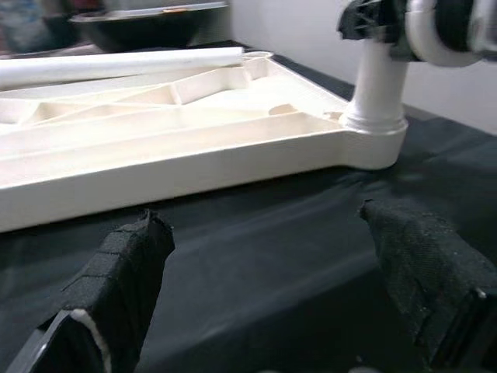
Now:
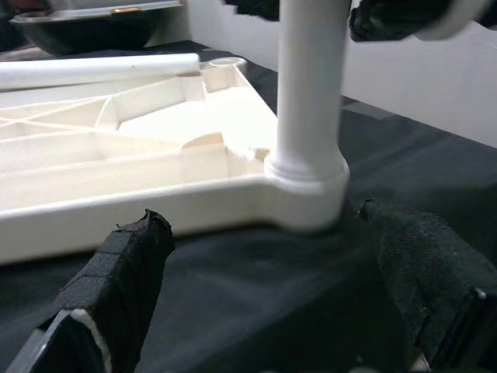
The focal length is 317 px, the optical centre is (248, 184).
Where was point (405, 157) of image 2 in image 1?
[456, 154]
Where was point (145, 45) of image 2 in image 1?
[188, 44]
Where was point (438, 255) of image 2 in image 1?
on the gripper
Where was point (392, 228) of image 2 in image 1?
on the gripper
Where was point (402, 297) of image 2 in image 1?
on the gripper
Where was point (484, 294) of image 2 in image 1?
on the gripper
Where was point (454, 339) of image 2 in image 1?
on the gripper
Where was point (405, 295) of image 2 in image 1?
on the gripper
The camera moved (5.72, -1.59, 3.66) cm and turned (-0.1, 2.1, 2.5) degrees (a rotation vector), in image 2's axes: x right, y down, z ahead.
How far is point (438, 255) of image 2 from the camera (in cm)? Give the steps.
Same point in image 1: it moves with the camera, so can't triangulate
Depth: about 7.0 cm
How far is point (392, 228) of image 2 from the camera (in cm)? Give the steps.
Same point in image 1: it moves with the camera, so can't triangulate
Depth: about 8.9 cm
